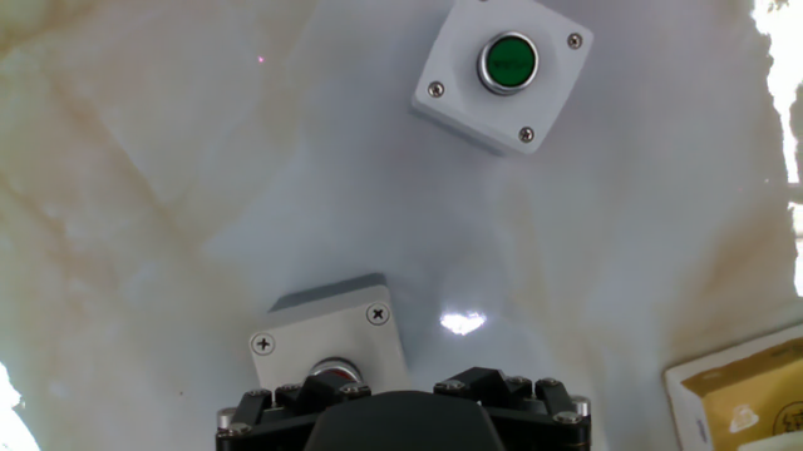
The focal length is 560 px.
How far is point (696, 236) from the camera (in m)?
0.385
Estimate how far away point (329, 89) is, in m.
0.359
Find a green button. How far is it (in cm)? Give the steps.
Pixel: (511, 55)
Edge pixels: (510, 36), (510, 87)
Span in the image = 87 − 36 = 51 px
True span ≈ 2.4 cm
Distance from the camera = focal length × true span ÷ span in the image = 560 × 2.4 ÷ 51 = 26.4 cm
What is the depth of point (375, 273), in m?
0.375
